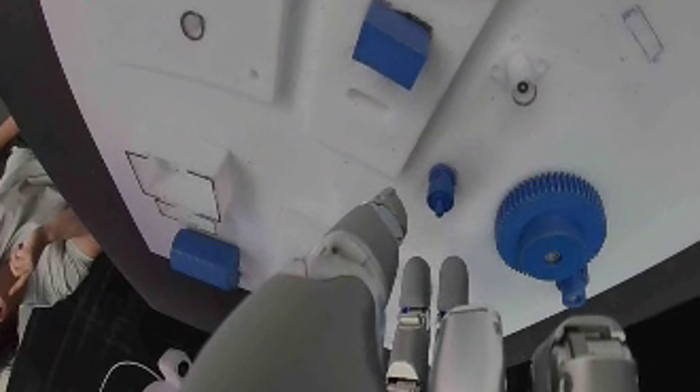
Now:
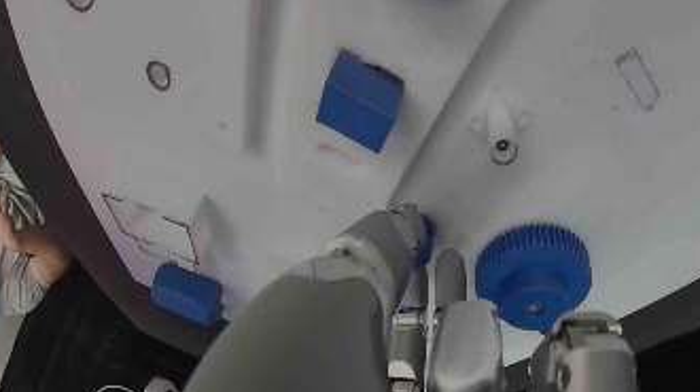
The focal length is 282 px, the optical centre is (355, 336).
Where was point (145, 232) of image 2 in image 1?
[167, 191]
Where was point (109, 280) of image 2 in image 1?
[123, 255]
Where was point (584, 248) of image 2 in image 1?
[599, 198]
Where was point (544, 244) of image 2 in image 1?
[561, 191]
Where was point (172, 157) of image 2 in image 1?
[198, 113]
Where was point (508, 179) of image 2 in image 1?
[527, 124]
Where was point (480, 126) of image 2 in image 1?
[500, 73]
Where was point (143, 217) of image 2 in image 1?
[165, 176]
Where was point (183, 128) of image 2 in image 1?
[213, 78]
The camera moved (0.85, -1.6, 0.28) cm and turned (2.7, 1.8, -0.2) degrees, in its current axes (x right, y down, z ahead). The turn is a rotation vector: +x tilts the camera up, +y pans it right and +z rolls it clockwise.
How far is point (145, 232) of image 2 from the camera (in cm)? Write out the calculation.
Match in image 1: (167, 191)
Lens distortion: too large to triangulate
Depth by eye ≈ 15.9 cm
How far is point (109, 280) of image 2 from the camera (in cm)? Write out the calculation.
Match in image 1: (123, 255)
Lens distortion: too large to triangulate
Depth by eye ≈ 31.9 cm
